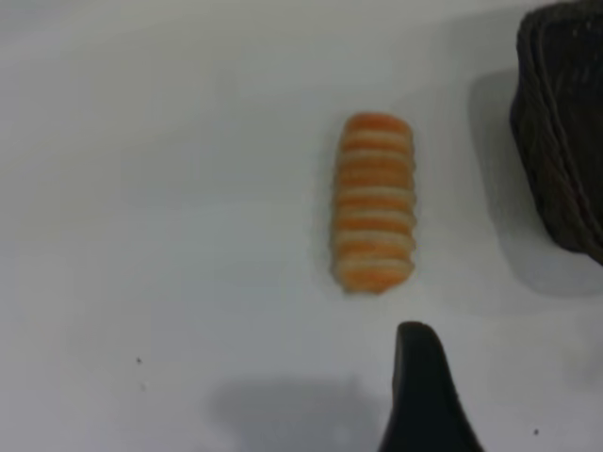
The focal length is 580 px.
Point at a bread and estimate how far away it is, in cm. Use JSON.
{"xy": [374, 202], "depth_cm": 44.2}
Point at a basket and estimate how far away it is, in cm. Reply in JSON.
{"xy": [565, 141], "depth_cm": 40.9}
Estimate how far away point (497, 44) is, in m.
0.53
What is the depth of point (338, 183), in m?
0.46
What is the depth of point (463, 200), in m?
0.48
